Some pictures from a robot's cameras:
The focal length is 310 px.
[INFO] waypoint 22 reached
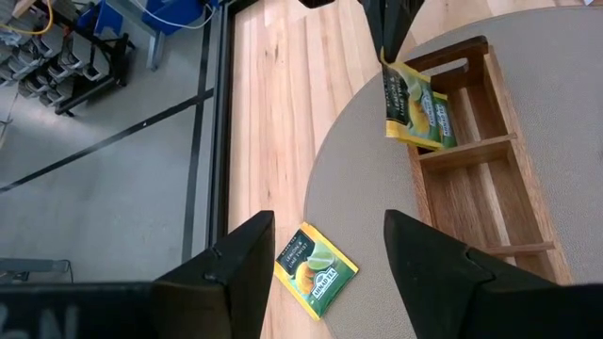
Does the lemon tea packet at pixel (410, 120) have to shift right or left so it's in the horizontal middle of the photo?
left
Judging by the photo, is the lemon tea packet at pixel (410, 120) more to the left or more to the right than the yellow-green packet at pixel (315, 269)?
right
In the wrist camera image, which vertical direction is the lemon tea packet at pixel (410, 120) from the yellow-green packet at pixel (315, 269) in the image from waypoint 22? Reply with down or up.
up
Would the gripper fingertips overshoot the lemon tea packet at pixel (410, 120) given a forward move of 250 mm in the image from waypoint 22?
Yes
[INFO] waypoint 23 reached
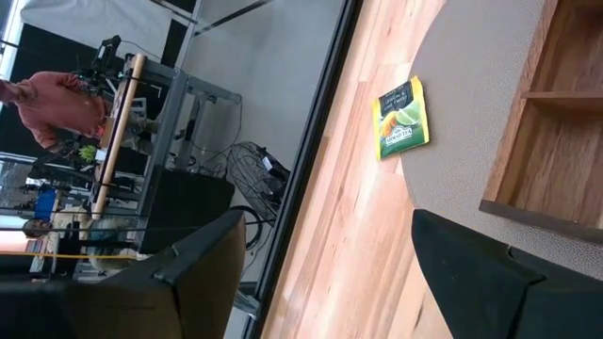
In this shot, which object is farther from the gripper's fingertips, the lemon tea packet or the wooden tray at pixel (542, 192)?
lemon tea packet
